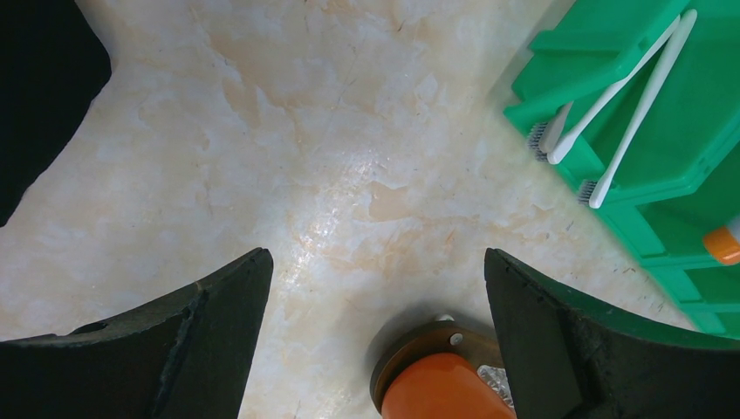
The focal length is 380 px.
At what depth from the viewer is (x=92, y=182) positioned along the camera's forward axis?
0.628 feet

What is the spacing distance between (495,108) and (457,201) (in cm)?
7.1

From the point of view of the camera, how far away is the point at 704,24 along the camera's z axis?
286 mm

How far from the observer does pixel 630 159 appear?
279mm

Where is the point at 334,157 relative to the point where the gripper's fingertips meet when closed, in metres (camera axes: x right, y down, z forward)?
(-0.026, -0.052, 0.086)

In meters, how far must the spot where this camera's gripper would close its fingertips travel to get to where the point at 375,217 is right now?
0.12

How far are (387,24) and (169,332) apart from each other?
19.8cm

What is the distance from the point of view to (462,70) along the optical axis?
0.805 ft

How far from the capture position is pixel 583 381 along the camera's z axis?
0.255 ft

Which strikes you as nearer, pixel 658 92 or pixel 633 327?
pixel 633 327

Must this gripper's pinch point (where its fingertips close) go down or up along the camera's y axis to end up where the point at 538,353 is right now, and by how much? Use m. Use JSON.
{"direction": "down", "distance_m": 0.019}

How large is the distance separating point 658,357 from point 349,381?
292 mm

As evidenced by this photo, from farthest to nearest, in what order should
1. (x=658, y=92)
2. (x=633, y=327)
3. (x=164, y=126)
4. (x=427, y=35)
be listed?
(x=658, y=92) > (x=427, y=35) > (x=164, y=126) > (x=633, y=327)

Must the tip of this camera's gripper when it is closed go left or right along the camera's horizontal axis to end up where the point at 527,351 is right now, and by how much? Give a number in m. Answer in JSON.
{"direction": "right", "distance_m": 0.043}

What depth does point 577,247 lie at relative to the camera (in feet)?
1.18

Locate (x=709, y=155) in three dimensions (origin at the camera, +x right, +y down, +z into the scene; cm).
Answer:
(22.2, -3.6, 24.8)

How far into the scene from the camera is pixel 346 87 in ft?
0.73

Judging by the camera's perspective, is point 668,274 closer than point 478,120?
No

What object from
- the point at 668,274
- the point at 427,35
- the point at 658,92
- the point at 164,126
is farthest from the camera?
the point at 668,274

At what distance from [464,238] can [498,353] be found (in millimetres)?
113

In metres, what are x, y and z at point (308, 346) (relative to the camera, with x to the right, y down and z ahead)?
(-0.051, 0.104, 0.284)

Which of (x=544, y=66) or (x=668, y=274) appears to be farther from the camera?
(x=668, y=274)

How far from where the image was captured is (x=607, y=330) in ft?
0.23

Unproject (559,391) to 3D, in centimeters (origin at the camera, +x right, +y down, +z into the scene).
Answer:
(4.3, 4.3, 8.8)

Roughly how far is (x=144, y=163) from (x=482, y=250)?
0.25 meters

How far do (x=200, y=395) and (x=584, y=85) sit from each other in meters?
0.22

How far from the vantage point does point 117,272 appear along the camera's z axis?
21.3 centimetres
